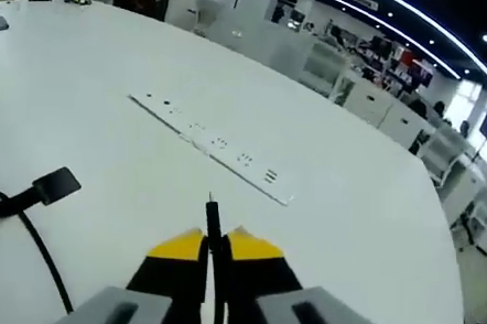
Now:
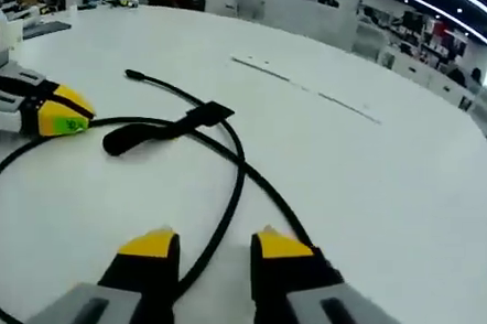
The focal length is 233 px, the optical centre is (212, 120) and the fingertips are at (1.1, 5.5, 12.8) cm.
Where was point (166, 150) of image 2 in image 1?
[0, 227]
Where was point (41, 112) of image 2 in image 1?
out of view
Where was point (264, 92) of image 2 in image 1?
[149, 146]
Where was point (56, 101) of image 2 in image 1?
out of view
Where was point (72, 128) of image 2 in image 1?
out of view
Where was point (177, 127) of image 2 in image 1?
[12, 205]
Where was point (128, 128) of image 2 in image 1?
out of view
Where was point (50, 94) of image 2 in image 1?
out of view
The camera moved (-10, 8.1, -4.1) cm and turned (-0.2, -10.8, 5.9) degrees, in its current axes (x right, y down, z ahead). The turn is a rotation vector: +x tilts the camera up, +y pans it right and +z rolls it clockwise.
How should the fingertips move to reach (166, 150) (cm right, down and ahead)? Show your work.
Same point in image 1: (0, 227)
Lens distortion: too large to triangulate
Depth by eye ~ 19.7 cm
Right of the camera = (x - centre x) * depth / focal length = (166 - 212) * 19.7 / 233 = -3.9 cm
Down from the camera = (y - centre y) * depth / focal length = (150 - 120) * 19.7 / 233 = 2.5 cm
Offset = (right, down, depth) - fingertips = (-3.9, 2.5, 19.7) - (1.1, 5.5, 12.8) = (-5.0, -3.0, 6.9) cm
Between the fingers? no
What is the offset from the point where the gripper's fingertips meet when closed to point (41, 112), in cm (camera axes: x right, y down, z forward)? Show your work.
Same point in image 1: out of view, so can't triangulate
Depth by eye ~ 16.3 cm
Right of the camera ~ -15.0 cm
Down from the camera ~ -0.7 cm
Offset = (right, down, depth) - fingertips = (-15.0, -0.7, 16.3) - (1.1, 5.5, 12.8) = (-16.1, -6.2, 3.5) cm
Between the fingers? no
